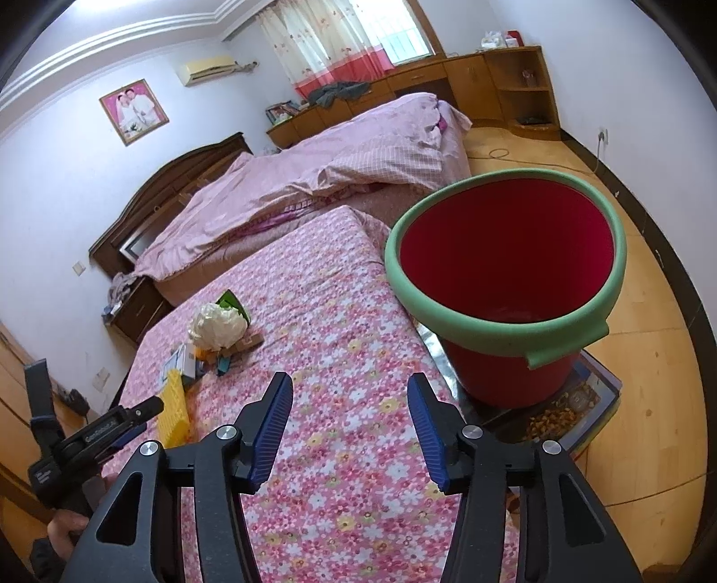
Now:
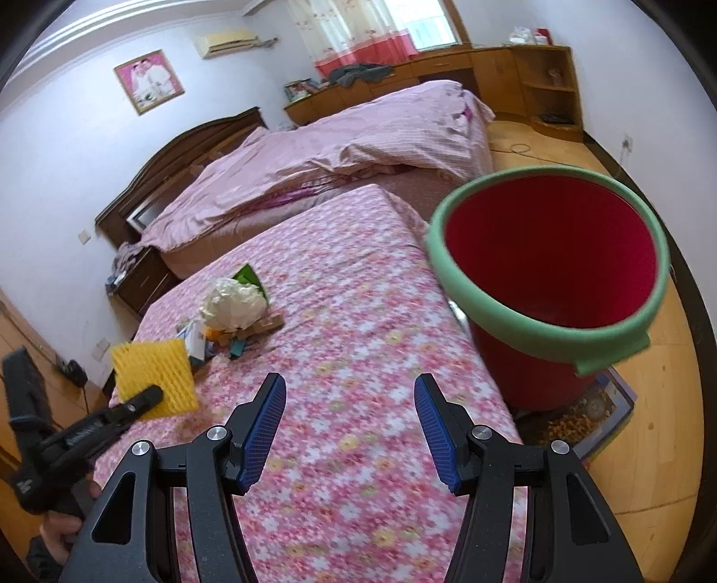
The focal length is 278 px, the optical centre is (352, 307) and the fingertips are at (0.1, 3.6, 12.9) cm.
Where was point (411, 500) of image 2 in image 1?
[367, 487]
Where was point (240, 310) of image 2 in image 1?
[222, 331]
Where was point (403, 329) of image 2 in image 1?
[361, 338]
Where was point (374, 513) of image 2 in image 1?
[337, 501]
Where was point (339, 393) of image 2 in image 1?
[307, 397]
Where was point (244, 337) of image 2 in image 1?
[228, 355]
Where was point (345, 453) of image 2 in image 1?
[312, 449]
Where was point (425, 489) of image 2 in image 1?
[379, 477]
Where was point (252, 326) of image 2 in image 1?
[235, 344]
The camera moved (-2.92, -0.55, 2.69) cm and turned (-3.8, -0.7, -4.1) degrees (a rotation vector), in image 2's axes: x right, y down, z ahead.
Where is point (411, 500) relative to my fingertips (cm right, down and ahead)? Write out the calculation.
In image 1: (367, 487)
Lens distortion: too large to triangulate
Estimated depth ≈ 12.6 cm
Right of the camera ≈ 3.3 cm
Down from the camera ≈ 10.8 cm
Offset = (right, down, depth) - fingertips = (3.3, 10.8, 12.6) - (0.1, 3.6, 12.9) = (3.2, 7.2, -0.3) cm
Between the fingers? no
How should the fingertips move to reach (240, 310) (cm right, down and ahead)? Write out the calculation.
In image 1: (222, 331)
Lens distortion: too large to triangulate
Estimated depth ≈ 24.4 cm
Right of the camera ≈ -10.5 cm
Down from the camera ≈ 0.3 cm
Offset = (right, down, depth) - fingertips = (-10.5, 0.3, 24.4) - (0.1, 3.6, 12.9) = (-10.6, -3.3, 11.5) cm
Between the fingers? no
